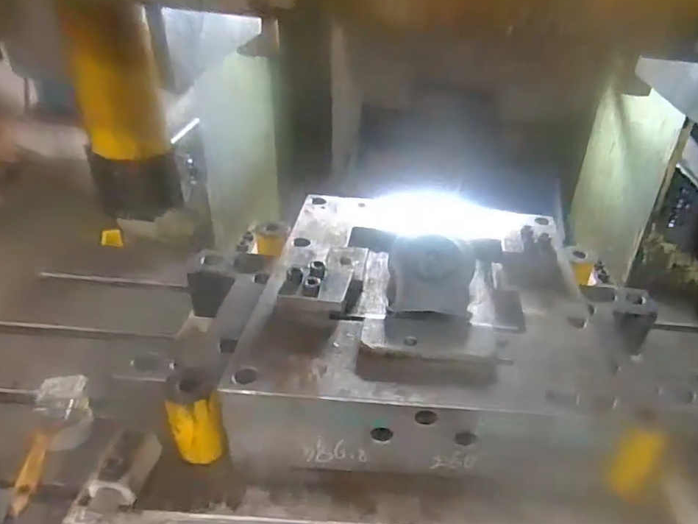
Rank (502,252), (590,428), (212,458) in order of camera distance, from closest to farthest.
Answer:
1. (590,428)
2. (212,458)
3. (502,252)

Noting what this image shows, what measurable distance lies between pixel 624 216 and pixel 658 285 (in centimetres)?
17.7

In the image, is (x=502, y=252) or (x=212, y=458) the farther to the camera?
(x=502, y=252)

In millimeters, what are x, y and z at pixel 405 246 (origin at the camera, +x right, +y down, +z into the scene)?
(68, -18, 602)

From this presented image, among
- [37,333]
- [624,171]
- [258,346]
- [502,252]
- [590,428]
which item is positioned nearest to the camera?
[590,428]

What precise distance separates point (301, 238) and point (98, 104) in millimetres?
363

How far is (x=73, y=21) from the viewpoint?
14.04 inches

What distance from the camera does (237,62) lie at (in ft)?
3.727

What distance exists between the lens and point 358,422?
0.500m

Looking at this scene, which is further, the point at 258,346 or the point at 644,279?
the point at 644,279

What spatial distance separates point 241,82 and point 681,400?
1.102 m

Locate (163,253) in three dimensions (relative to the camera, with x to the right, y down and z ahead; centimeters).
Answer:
(-37.1, -1.5, 115.6)

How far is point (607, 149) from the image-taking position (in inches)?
48.96

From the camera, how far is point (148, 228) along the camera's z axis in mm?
1159

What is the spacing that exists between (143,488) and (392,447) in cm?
26.2

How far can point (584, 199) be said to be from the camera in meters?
1.411

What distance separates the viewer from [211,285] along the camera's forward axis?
0.800 m

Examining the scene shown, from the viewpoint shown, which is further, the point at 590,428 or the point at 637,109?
the point at 637,109

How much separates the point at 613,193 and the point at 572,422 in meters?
0.900

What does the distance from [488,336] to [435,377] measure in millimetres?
85

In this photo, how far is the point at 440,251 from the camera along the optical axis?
0.607 meters

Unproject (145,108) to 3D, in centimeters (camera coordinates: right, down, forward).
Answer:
(-13.9, -10.7, 39.9)

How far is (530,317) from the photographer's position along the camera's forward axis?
1.874ft
